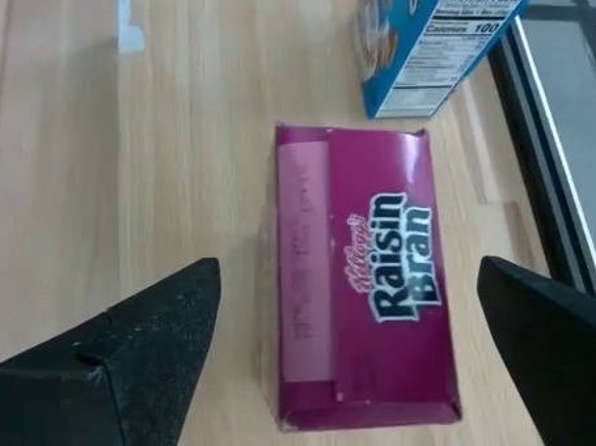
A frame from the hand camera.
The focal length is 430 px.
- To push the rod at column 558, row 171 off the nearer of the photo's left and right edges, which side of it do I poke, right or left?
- left
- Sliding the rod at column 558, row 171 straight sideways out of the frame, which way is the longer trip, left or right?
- left
